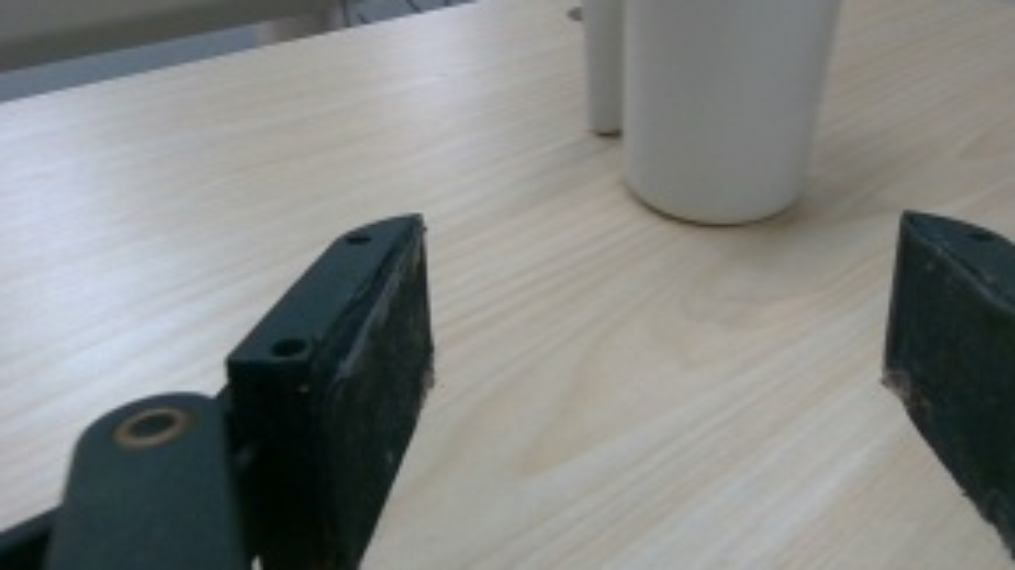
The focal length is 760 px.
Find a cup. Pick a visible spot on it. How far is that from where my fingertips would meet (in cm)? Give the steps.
Where the fingertips would meet: at (666, 260), depth ≈ 11.4 cm
Cup: at (729, 54), depth ≈ 24.2 cm
Ahead = object depth - fingertip depth = 24.2 - 11.4 = 12.8 cm
Right of the fingertips ≈ 3.1 cm
Down from the fingertips ≈ -5.7 cm
Straight-line distance = sqrt(ahead^2 + right^2 + down^2) = sqrt(12.8^2 + 3.1^2 + (-5.7)^2) = 14.4 cm
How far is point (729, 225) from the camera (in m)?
0.279
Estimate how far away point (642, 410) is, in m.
0.200
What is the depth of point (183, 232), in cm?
27.2
